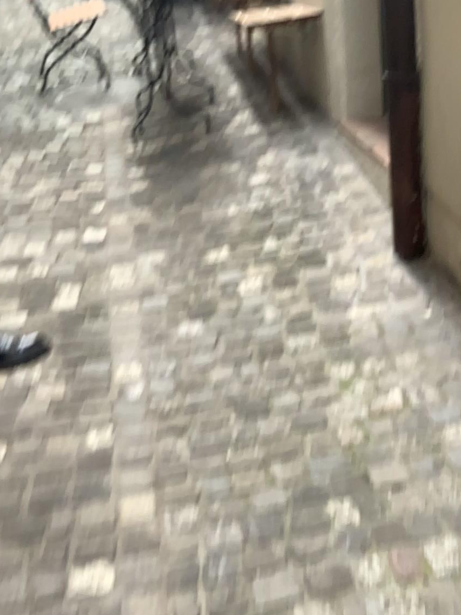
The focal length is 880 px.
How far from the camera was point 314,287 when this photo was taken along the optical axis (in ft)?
9.76

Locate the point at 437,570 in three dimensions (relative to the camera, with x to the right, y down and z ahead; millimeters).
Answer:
(432, 550, 1794)

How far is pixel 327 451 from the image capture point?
2.19 metres

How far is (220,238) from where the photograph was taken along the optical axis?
3.46 meters

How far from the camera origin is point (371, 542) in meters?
1.90

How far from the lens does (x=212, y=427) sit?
2356mm

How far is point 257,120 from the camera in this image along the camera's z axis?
475 centimetres

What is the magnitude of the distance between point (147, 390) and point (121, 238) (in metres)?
1.16

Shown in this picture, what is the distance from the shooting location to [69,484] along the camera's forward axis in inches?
86.9

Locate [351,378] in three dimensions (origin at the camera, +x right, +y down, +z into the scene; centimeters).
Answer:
(34, 20, 247)

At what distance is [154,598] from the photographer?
1.83m

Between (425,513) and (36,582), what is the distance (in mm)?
880

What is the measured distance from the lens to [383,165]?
365 cm

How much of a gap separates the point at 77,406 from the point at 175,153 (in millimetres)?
2226

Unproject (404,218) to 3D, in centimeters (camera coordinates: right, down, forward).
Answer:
(60, -31, 305)
